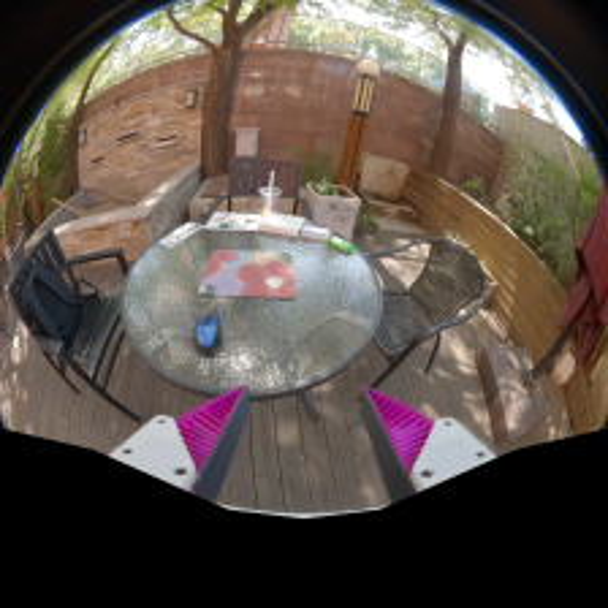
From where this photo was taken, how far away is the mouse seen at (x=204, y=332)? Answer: Roughly 45.4 cm.
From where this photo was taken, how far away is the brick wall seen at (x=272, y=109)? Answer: Roughly 254.5 cm.
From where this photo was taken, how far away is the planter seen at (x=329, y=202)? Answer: Roughly 194.2 cm.
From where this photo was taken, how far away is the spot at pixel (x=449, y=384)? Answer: Roughly 129.6 cm.
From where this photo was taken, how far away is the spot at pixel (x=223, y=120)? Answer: Roughly 249.0 cm.
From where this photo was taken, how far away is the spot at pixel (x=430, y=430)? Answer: Roughly 9.1 cm.
